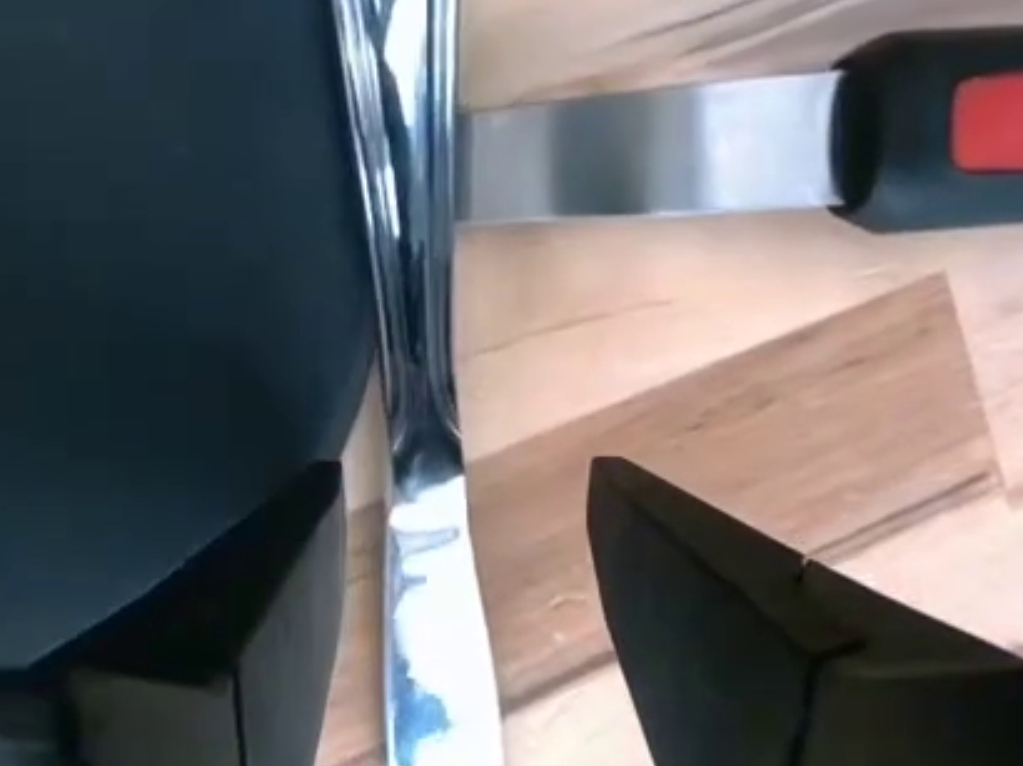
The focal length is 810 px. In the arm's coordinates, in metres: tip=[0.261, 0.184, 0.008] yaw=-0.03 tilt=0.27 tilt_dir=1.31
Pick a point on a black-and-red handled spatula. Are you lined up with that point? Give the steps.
Black-and-red handled spatula: at (887, 138)
Spot straight below the gripper: (468, 465)
Gap right in the picture ~ 0.053 m
Gap up in the picture ~ 0.046 m
Picture right, in the arm's axes = (cos(yaw), sin(yaw)) = (cos(-0.03), sin(-0.03)) = (1.000, -0.030)
Picture up, in the arm's axes = (-sin(yaw), cos(yaw)) = (0.030, 1.000)
Move = gap right * picture right + gap up * picture up = 0.053 * (1.000, -0.030) + 0.046 * (0.030, 1.000) = (0.054, 0.044) m
New position = tip + move = (0.261, 0.184) + (0.054, 0.044) = (0.315, 0.228) m
Distance to move = sqrt(0.054**2 + 0.044**2) = 0.070 m
Lined up (within 0.02 m)? 0.070 >= 0.02, so no
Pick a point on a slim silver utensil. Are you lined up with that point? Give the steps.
Slim silver utensil: at (417, 402)
Spot straight below the gripper: (468, 465)
Gap right in the picture ~ -0.007 m
Gap up in the picture ~ 0.009 m
Picture right, in the arm's axes = (cos(yaw), sin(yaw)) = (cos(-0.03), sin(-0.03)) = (1.000, -0.030)
Picture up, in the arm's axes = (-sin(yaw), cos(yaw)) = (0.030, 1.000)
Move = gap right * picture right + gap up * picture up = -0.007 * (1.000, -0.030) + 0.009 * (0.030, 1.000) = (-0.007, 0.009) m
New position = tip + move = (0.261, 0.184) + (-0.007, 0.009) = (0.254, 0.193) m
Distance to move = sqrt((-0.007)**2 + 0.009**2) = 0.011 m
Lined up (within 0.02 m)? 0.011 < 0.02, so yes
